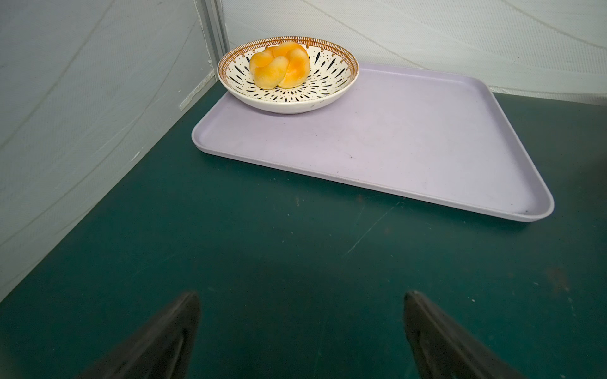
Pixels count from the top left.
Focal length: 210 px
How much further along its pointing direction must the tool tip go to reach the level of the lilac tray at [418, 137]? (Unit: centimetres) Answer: 19.7cm.
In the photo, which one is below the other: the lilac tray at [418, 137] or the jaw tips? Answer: The jaw tips.
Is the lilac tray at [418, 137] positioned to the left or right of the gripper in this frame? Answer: Right.
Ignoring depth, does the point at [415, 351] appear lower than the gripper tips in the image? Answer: Yes.
